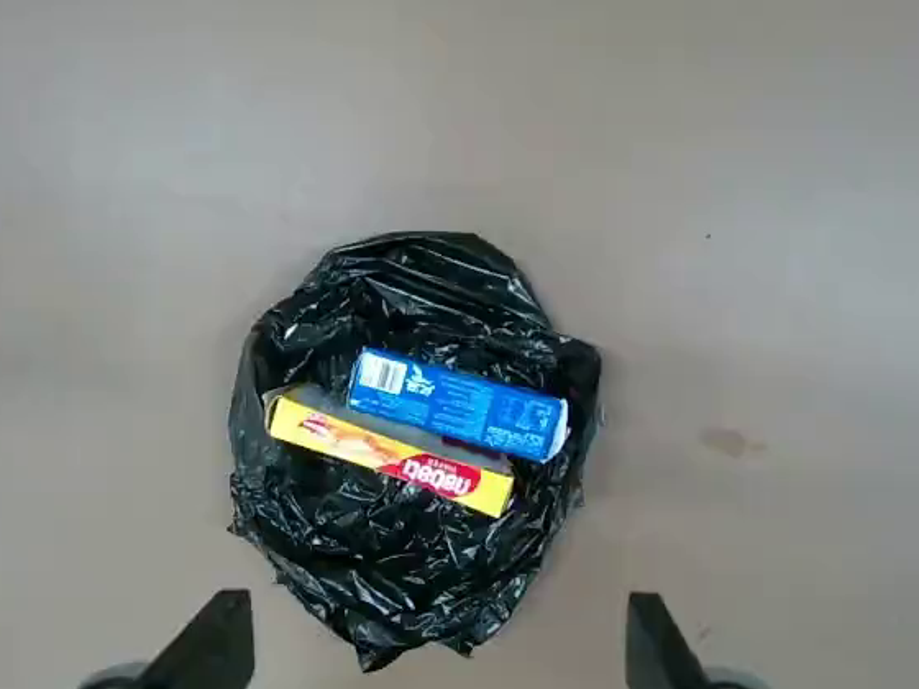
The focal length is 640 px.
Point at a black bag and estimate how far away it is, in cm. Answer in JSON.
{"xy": [402, 568], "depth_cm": 62.1}
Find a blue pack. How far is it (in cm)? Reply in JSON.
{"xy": [516, 420], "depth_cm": 54.2}
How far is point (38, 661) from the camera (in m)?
0.65
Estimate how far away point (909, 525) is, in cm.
63.2
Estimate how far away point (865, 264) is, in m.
0.58
